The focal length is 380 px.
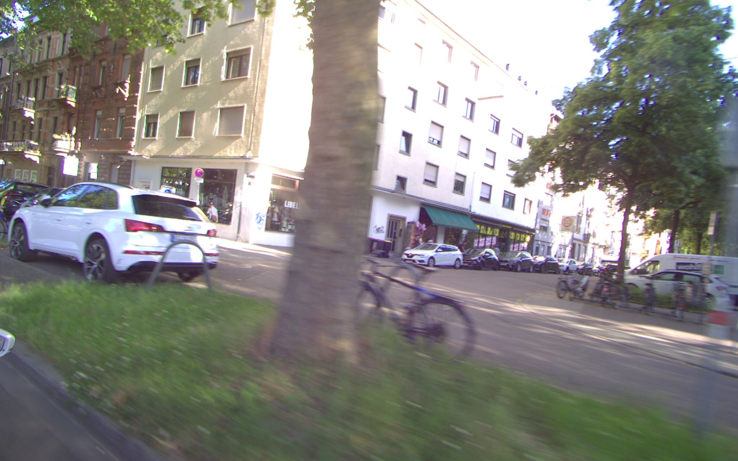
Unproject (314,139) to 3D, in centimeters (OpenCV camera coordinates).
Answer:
(-44, -77, 302)

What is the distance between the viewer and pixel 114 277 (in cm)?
592

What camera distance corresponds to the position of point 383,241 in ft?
79.5

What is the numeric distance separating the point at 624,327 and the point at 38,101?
4476 centimetres

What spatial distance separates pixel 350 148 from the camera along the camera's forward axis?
9.67ft

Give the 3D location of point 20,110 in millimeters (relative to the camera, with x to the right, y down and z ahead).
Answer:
(-32517, -11690, 35256)

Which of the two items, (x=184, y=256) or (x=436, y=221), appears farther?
(x=436, y=221)

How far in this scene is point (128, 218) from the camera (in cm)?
586

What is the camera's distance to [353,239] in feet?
10.2

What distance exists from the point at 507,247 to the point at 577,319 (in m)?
27.9

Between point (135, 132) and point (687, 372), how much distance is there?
29.1 m

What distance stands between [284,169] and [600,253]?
53478 mm

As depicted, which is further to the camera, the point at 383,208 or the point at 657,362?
the point at 383,208

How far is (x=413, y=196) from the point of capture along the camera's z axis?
86.9 ft

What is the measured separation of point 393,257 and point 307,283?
2268cm

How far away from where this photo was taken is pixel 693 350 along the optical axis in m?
7.67

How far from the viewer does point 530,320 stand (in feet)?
29.2

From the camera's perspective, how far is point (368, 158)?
310cm

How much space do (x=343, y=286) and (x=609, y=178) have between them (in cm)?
1905

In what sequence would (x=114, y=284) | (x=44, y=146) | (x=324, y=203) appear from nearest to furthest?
(x=324, y=203) < (x=114, y=284) < (x=44, y=146)

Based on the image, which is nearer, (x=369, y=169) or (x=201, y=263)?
(x=369, y=169)

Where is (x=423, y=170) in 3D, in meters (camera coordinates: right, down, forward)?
(3.75, -4.80, 26.97)

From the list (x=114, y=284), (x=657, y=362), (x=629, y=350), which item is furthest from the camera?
(x=629, y=350)
